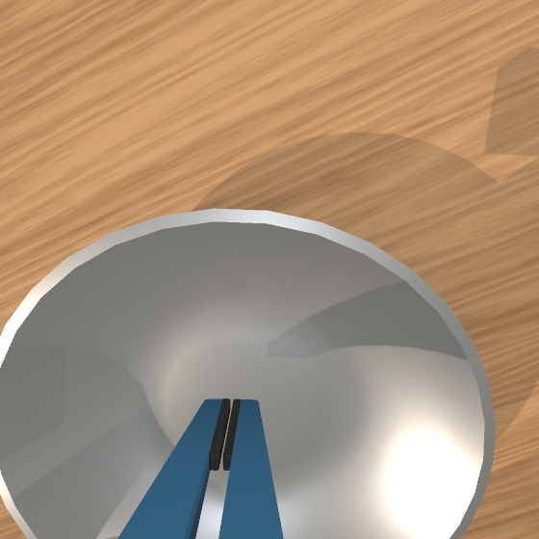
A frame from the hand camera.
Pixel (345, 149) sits 8.3cm from the camera.
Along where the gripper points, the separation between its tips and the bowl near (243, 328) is 1.3cm.
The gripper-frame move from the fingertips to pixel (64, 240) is 6.0cm left, 5.2cm up and 1.8cm forward.
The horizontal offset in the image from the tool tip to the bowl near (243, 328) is 0.3cm right.
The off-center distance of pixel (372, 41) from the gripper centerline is 4.3cm right.
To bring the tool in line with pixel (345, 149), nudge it right.
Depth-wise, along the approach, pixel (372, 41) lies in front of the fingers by 1.5cm.
